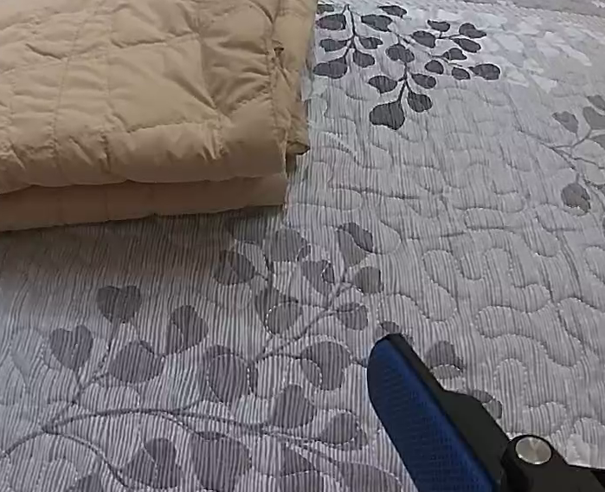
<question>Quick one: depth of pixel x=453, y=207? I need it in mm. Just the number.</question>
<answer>302</answer>
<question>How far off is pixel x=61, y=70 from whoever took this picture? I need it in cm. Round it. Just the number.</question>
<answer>28</answer>
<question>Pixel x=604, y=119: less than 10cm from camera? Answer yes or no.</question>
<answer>No.</answer>
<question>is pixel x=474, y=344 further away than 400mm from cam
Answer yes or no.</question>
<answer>No.</answer>
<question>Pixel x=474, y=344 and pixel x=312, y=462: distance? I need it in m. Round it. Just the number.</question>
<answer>0.10</answer>
